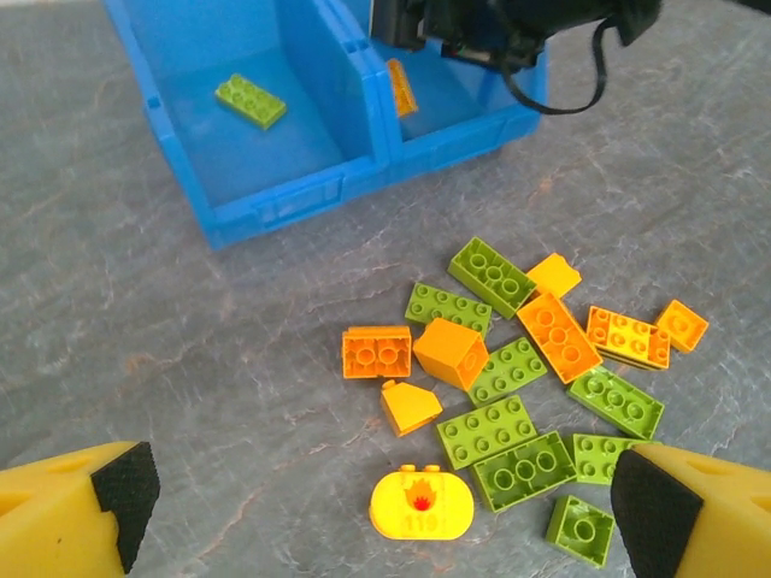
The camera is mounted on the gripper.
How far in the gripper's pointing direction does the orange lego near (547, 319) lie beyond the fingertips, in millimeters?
247mm
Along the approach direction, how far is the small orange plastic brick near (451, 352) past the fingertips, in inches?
8.0in
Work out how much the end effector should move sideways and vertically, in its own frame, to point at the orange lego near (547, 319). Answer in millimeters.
right: 123mm, down: 105mm
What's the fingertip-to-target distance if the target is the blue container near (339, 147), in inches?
14.9in
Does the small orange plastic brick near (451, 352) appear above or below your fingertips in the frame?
above
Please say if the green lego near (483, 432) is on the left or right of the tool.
right
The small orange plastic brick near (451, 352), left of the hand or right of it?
right
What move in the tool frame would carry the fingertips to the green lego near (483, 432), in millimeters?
right: 67mm, down: 156mm, forward: 179mm
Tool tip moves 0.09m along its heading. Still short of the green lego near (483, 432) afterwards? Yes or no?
yes
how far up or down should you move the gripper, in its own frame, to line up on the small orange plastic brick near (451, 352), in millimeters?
down: 106mm
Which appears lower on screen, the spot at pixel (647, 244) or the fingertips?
the fingertips
